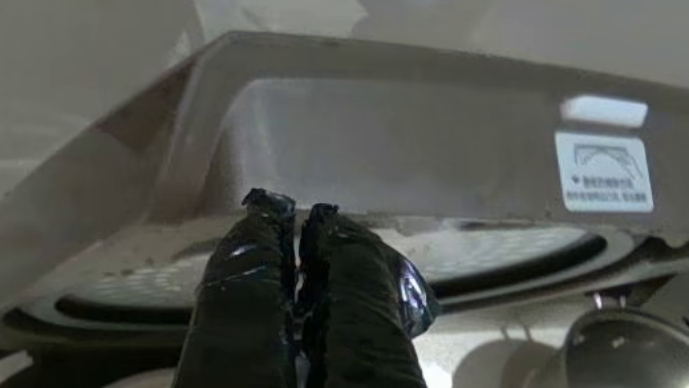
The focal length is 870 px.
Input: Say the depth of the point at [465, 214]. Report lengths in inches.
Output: 9.3
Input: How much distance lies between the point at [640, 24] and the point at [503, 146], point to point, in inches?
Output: 18.5
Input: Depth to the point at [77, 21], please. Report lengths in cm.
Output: 46.4
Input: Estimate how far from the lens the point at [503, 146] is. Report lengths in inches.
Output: 9.7
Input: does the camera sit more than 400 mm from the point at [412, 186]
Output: No
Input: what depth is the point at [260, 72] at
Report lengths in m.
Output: 0.214
